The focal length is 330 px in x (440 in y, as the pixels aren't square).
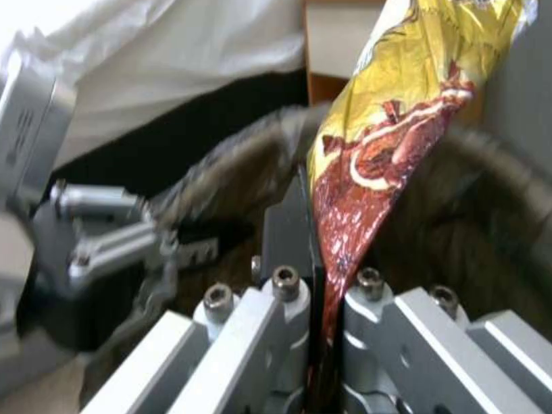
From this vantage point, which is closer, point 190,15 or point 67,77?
point 67,77

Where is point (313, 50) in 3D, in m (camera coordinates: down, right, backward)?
(-0.306, 0.099, -0.859)

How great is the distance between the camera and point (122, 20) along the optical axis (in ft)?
1.876

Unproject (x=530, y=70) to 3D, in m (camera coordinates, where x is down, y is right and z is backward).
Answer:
(-0.251, 0.623, -0.785)

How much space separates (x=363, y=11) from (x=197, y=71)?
0.372 metres

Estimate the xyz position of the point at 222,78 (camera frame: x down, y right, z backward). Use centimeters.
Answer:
(-21.4, -11.9, -73.6)

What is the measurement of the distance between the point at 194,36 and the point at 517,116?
0.821m

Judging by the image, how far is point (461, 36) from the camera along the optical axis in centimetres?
11.6

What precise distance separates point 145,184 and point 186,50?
22.2 centimetres

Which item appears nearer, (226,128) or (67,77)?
(67,77)

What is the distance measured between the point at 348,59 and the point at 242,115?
10.90 inches

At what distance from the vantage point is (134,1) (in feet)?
1.904

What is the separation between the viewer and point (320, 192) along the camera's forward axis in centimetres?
12.2

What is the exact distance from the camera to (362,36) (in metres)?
0.737

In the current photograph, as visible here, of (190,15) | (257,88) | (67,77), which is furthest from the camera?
(257,88)

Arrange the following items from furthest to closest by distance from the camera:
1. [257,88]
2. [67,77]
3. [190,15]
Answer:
[257,88] > [190,15] > [67,77]

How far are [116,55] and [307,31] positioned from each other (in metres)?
0.474

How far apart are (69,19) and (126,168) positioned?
0.215 m

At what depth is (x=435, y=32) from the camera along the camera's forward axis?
0.119 meters

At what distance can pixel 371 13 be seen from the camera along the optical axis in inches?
27.54

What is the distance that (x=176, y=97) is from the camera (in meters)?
0.681

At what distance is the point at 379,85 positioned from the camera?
0.410 ft
